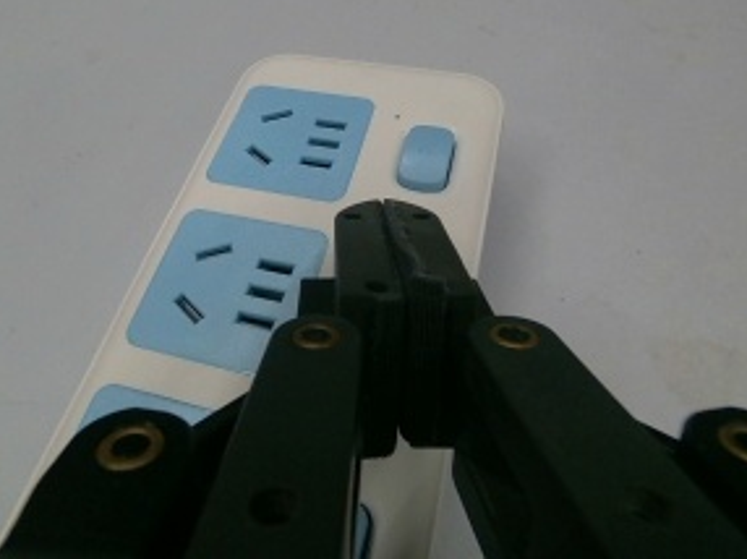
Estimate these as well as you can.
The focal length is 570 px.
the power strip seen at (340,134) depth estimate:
13.9 cm.
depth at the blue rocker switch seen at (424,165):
12.9 cm.
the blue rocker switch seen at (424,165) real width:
1.1 cm.
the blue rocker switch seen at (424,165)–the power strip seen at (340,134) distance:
2.3 cm.
